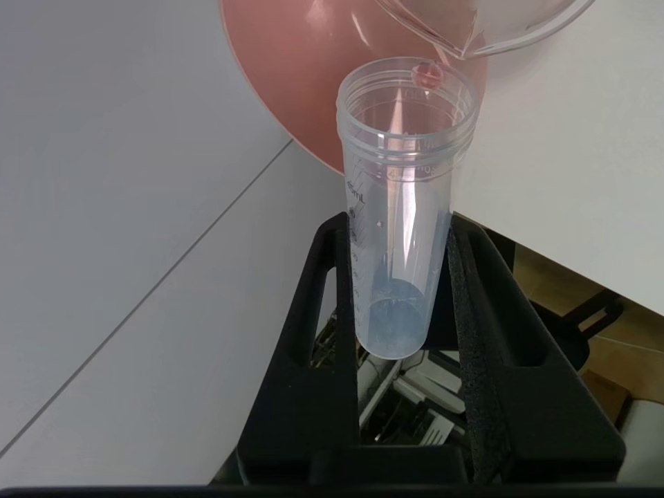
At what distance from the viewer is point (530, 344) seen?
8.2 cm

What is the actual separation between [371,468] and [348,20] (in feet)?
0.872

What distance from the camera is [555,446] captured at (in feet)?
0.204

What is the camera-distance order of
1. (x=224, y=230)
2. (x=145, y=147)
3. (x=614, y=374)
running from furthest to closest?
1. (x=614, y=374)
2. (x=224, y=230)
3. (x=145, y=147)

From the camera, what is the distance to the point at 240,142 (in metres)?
0.403

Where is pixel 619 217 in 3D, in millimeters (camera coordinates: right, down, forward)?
(186, -20, 275)

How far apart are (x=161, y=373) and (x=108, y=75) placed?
11.73 inches

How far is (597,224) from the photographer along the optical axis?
0.955ft

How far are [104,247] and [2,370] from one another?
105mm

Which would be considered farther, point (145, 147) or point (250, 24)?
point (145, 147)

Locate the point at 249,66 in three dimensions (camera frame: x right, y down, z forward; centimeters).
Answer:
(-4.9, -11.0, 27.1)

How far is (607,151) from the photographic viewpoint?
242mm

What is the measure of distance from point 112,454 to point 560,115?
0.492 metres

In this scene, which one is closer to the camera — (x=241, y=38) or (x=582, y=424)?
(x=582, y=424)

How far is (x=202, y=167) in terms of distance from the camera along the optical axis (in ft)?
1.251

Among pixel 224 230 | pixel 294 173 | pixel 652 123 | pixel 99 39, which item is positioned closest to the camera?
pixel 652 123

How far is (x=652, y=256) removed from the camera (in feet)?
0.925

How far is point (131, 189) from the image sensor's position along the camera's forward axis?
1.096 ft

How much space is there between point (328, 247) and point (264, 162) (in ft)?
1.116

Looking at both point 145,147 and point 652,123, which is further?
point 145,147

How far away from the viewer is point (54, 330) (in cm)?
33.9

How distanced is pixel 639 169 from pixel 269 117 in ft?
0.998

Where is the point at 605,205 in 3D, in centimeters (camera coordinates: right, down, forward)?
(17.7, -2.8, 27.4)
